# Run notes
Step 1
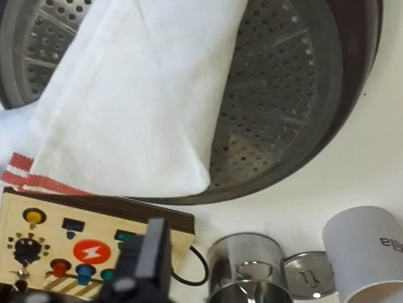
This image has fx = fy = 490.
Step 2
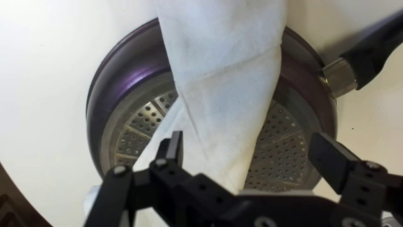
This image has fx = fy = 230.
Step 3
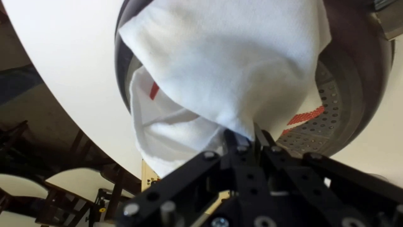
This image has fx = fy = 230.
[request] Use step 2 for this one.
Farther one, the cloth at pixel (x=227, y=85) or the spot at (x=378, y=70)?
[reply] The spot at (x=378, y=70).
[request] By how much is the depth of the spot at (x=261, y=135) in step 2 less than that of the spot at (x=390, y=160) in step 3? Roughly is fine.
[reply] 0.12m.
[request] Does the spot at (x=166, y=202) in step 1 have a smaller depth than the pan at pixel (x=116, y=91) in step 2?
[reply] No.
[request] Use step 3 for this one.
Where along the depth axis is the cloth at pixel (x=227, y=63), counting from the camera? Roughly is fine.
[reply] Roughly 0.15m.
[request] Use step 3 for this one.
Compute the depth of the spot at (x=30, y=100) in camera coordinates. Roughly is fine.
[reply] Roughly 1.66m.
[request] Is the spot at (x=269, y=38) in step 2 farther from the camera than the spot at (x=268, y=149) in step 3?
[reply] Yes.
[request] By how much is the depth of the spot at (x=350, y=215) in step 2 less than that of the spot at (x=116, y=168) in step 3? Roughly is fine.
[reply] 1.23m.
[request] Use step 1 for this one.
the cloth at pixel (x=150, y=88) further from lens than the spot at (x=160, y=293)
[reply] Yes.
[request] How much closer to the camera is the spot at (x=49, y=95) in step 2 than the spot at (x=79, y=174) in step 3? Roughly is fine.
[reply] 1.03m.
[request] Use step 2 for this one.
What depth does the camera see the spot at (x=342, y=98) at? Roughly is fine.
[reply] Roughly 0.29m.
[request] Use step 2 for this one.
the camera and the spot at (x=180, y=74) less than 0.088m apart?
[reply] No.
